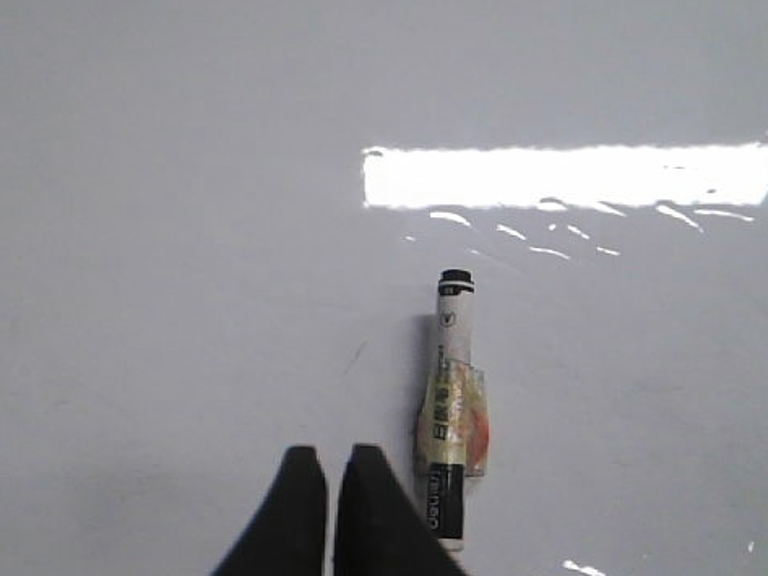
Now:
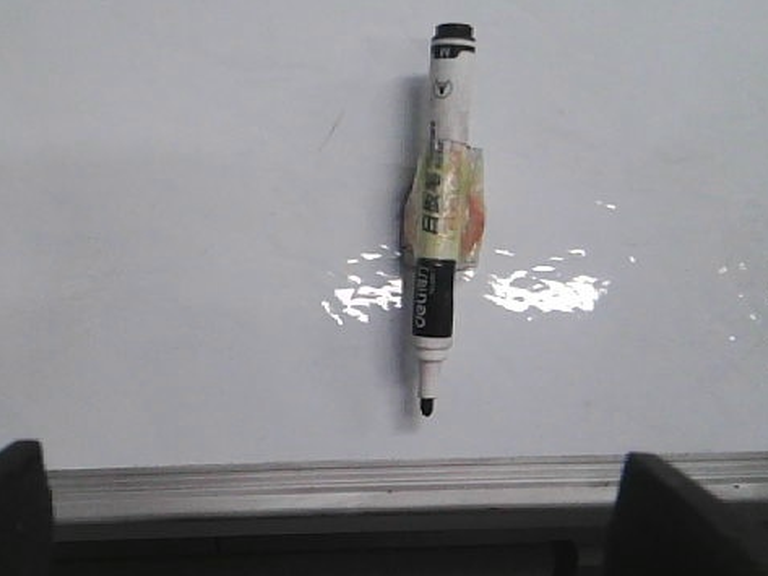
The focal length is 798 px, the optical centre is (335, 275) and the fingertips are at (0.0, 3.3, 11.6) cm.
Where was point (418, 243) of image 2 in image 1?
[430, 450]
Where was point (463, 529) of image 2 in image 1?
out of view
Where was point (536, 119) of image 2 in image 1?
[528, 352]
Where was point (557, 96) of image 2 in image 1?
[545, 334]
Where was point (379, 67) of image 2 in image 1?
[395, 307]
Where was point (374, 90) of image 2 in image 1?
[391, 325]
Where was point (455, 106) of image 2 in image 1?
[458, 332]
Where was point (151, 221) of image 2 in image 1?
[196, 431]
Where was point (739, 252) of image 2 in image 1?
[719, 473]
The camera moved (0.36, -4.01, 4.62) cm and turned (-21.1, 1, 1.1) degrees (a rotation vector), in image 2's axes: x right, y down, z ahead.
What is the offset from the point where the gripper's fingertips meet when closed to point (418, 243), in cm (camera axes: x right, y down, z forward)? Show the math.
In image 1: (430, 450)
Lens distortion: small
With the camera's turn undone = (430, 450) rotated by (21.1, -1, -1.1) degrees = (415, 151)
Shift in y = 151 - 243 = -92 px
Pixels from centre = 151 - 275 = -124 px
Depth = (focal length * move down - pixels from centre * move ahead) / shift = (798 * (-4.01) - (-124) * 4.62) / (-92) = (-3199.98 - (-572.88)) / (-92) = -2627.1 / (-92) = 28.6 cm
Right of the camera = (x - centre x) * depth / focal length = (418 - 335) * 28.6 / 798 = 3.0 cm
Down from the camera = (y - centre y) * depth / focal length = (243 - 275) * 28.6 / 798 = -1.1 cm
From the fingertips = (right, down, depth) - fingertips = (3.0, -1.1, 28.6) - (0.0, 3.3, 11.6) = (3.0, -4.4, 17.0) cm
Would the fingertips close on that exact spot? no
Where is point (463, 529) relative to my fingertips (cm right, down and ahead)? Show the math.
In image 1: out of view, so can't triangulate
Estimated depth ≈ 31.1 cm
Right of the camera = (x - centre x) * depth / focal length = (463 - 335) * 31.1 / 798 = 5.0 cm
Down from the camera = (y - centre y) * depth / focal length = (529 - 275) * 31.1 / 798 = 9.9 cm
From the fingertips = (right, down, depth) - fingertips = (5.0, 9.9, 31.1) - (0.0, 3.3, 11.6) = (5.0, 6.6, 19.5) cm
Would the fingertips close on that exact spot? no
